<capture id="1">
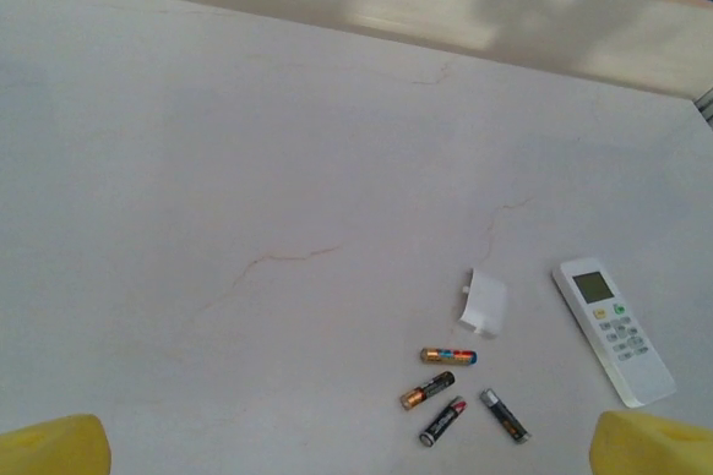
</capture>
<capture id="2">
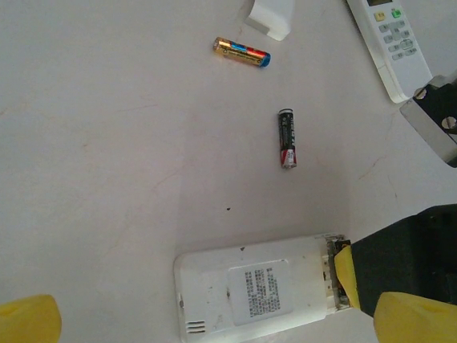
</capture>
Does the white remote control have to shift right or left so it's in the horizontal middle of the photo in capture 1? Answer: Left
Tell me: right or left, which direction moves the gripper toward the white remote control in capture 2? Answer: Right
